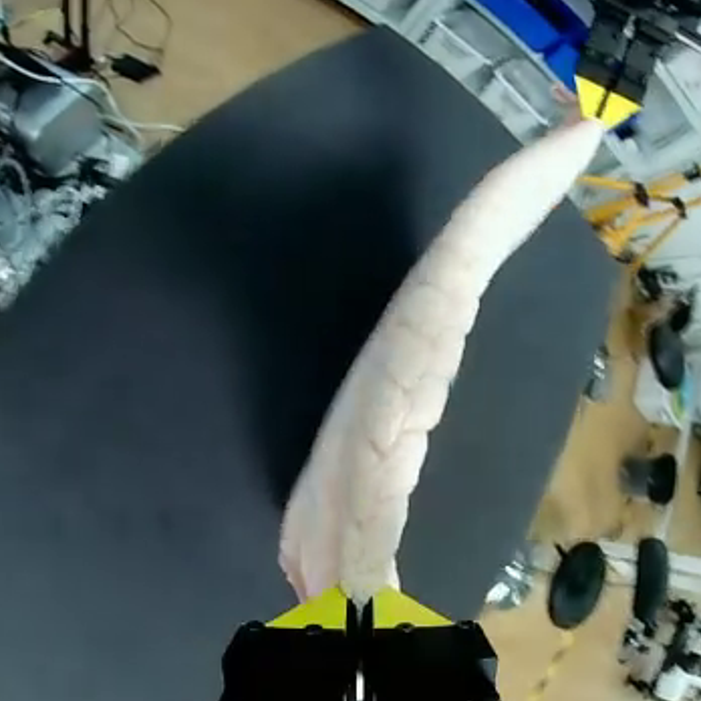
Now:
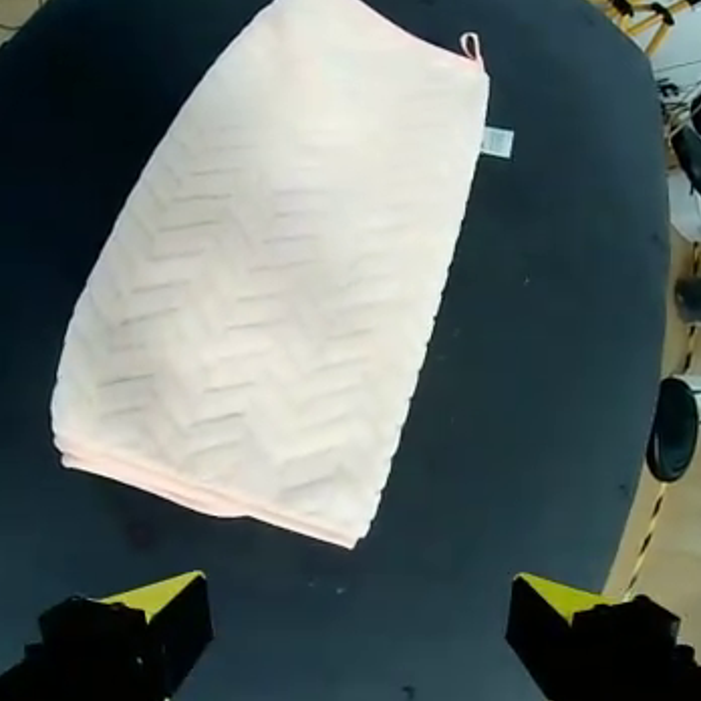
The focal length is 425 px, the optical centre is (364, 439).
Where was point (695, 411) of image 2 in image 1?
[604, 573]
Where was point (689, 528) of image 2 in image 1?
[592, 685]
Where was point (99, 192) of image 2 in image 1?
[211, 320]
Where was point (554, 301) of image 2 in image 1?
[458, 466]
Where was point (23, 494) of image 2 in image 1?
[107, 479]
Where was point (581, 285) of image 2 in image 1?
[482, 459]
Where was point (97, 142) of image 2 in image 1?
[217, 282]
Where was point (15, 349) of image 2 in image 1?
[133, 393]
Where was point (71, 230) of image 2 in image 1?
[188, 337]
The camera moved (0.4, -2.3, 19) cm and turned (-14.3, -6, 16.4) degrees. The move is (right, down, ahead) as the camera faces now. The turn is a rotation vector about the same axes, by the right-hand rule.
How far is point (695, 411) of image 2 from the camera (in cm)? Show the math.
In image 1: (604, 573)
Lens distortion: too large to triangulate
Depth by eye ~ 98.7 cm
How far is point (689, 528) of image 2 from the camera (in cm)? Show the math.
In image 1: (592, 685)
Lens distortion: too large to triangulate
Depth by eye ~ 163.6 cm
